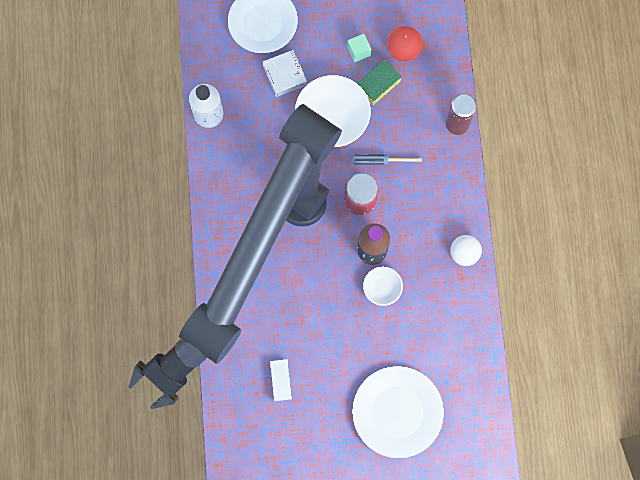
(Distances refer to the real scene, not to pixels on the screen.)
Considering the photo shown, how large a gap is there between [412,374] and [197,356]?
1.675 feet

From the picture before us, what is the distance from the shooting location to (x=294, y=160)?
7.306 feet

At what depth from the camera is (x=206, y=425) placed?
253.7 centimetres

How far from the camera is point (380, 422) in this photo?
8.316ft

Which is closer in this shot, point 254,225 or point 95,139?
point 254,225

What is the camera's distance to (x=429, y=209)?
264.1 centimetres

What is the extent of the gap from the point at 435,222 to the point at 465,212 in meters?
0.070

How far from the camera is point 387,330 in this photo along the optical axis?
2.582 m

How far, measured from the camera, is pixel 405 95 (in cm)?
269.9

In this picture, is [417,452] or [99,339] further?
[99,339]

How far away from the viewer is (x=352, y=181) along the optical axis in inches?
100.31

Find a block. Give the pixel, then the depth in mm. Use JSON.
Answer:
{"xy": [280, 380], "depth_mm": 2534}

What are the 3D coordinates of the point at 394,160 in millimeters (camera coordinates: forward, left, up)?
(2651, -164, 175)

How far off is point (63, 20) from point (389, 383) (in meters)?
1.605

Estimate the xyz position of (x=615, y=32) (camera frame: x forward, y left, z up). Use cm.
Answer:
(348.6, -85.7, 60.2)

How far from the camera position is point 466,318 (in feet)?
8.490

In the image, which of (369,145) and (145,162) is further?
(145,162)

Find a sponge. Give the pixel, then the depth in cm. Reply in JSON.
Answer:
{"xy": [379, 81], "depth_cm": 267.2}

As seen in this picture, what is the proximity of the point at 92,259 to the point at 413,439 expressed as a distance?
121.7 centimetres
